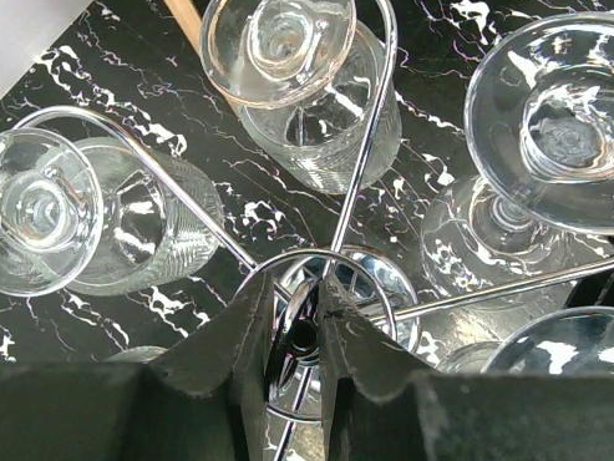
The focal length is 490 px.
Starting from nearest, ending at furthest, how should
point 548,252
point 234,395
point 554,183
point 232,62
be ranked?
1. point 234,395
2. point 554,183
3. point 232,62
4. point 548,252

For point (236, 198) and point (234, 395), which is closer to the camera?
point (234, 395)

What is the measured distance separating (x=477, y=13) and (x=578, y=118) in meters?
0.423

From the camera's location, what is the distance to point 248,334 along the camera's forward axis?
9.2 cm

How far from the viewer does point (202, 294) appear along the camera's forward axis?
1.623 feet

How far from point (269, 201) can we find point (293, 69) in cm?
33.7

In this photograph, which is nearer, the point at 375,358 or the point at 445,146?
the point at 375,358

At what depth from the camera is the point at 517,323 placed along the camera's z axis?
463mm

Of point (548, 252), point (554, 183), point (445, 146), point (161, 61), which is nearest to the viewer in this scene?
point (554, 183)

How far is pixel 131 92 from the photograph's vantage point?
1.760 feet

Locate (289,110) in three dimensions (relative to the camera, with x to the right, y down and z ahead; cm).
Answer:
(-0.7, -4.4, 17.8)

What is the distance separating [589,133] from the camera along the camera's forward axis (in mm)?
149

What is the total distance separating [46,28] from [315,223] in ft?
1.247

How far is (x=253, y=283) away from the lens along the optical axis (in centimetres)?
12.9

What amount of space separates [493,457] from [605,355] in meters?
0.126

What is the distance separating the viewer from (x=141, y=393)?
0.038 meters

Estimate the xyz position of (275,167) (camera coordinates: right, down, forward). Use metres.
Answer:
(-0.033, -0.066, 0.509)

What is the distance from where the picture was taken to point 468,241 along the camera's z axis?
0.475m

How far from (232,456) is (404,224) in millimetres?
432

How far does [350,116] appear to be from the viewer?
0.177 m

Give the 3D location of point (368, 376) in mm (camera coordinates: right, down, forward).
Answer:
(9, 21, 71)

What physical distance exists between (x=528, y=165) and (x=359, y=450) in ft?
0.370
